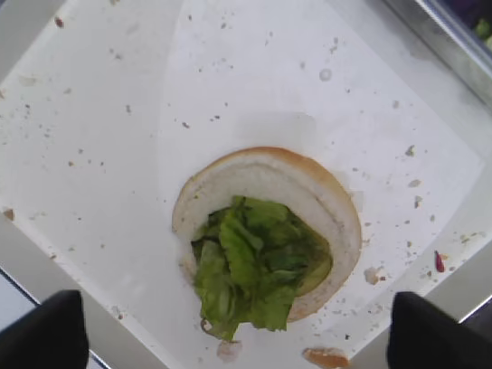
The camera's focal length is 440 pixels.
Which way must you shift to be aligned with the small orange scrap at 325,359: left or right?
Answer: Right!
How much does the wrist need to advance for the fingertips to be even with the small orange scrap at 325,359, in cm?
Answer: Something like 9.1 cm.
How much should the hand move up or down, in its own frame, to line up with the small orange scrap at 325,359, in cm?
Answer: Move the gripper 9.1 cm down.
